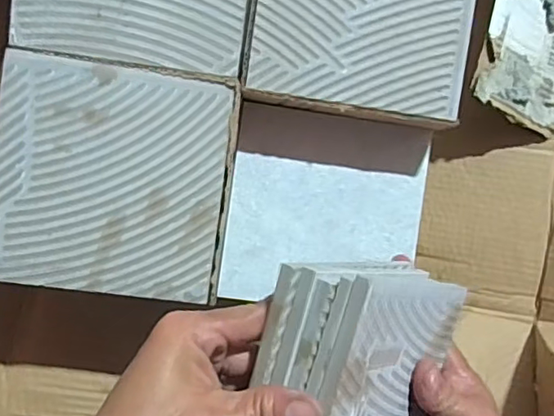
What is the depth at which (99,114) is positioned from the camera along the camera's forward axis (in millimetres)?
371

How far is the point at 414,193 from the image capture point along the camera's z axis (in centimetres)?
44.0

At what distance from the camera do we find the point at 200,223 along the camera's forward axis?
381 millimetres

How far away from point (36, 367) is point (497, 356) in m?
0.398

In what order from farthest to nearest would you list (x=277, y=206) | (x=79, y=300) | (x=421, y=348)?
1. (x=79, y=300)
2. (x=277, y=206)
3. (x=421, y=348)

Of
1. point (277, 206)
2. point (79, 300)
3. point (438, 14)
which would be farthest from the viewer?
point (79, 300)

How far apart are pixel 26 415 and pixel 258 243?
235 millimetres

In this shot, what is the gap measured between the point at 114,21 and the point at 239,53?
83mm

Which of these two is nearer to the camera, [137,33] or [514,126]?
[137,33]

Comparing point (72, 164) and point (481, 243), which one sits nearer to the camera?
point (72, 164)

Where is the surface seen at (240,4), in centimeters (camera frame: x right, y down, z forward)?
(-2.4, -13.5, 37.8)

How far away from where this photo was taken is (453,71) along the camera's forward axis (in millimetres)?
393

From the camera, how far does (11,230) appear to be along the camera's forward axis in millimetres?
370

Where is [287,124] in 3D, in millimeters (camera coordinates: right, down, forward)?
(8, -63, 432)

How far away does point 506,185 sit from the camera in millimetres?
524

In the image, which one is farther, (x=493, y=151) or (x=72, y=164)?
(x=493, y=151)

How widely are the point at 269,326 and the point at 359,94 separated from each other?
0.595 feet

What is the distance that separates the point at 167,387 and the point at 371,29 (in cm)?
26.6

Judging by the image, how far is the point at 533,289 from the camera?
518 millimetres

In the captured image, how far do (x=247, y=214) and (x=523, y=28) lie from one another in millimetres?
290

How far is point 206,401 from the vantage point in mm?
271

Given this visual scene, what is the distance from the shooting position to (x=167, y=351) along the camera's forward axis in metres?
0.276

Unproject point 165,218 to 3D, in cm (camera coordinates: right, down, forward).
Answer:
(-7.4, 0.7, 37.8)
